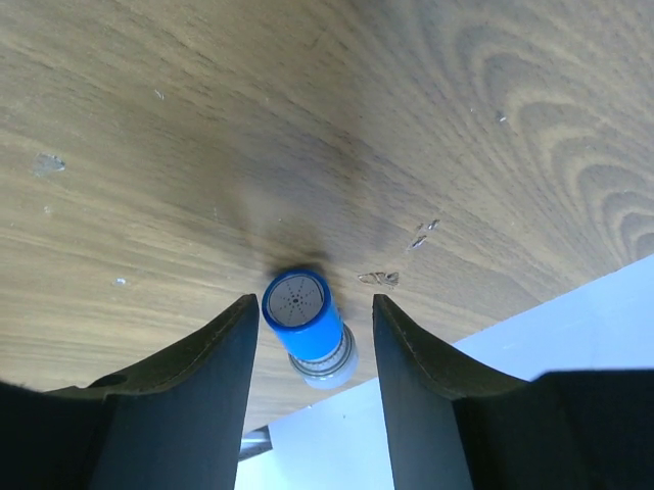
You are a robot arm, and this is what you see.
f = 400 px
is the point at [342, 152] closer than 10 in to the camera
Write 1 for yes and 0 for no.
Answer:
1
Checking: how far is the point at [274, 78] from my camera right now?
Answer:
3.6 in
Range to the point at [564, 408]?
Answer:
1.3 in
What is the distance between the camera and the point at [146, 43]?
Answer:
3.2 in
